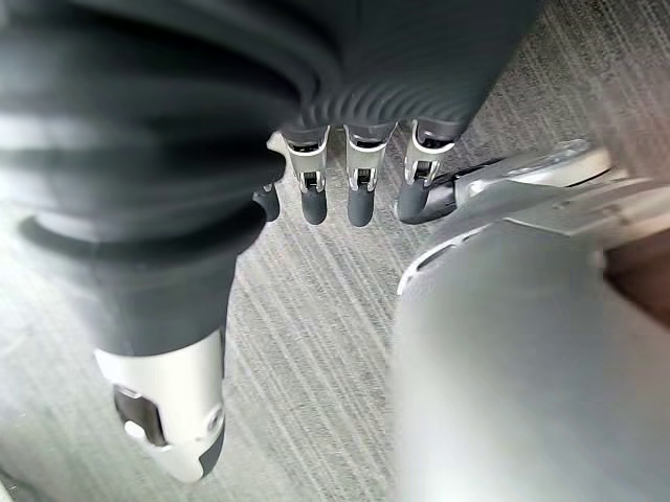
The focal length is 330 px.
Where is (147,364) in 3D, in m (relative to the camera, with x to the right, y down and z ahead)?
(-0.033, 0.018, 0.063)

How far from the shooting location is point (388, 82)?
7.3 centimetres

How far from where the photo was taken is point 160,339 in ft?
0.202

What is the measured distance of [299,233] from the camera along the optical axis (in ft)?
2.236

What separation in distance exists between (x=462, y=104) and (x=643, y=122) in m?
0.650

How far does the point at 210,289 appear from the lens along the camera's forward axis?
0.211 ft

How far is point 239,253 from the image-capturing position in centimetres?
7.0

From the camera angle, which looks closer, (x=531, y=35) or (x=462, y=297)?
(x=462, y=297)

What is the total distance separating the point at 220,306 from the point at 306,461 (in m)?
0.842

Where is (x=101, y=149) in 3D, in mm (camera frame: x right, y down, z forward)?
(-29, -16, 44)

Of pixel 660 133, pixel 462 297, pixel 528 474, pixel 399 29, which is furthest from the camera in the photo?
pixel 660 133

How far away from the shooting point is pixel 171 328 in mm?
62

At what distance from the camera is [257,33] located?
0.150ft

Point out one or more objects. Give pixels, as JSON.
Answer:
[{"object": "grey striped carpet", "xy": [305, 346]}]

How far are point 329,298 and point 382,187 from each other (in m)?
0.248

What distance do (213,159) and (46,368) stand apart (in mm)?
1207

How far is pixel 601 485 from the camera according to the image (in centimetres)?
11.8

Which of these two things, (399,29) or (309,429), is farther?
(309,429)
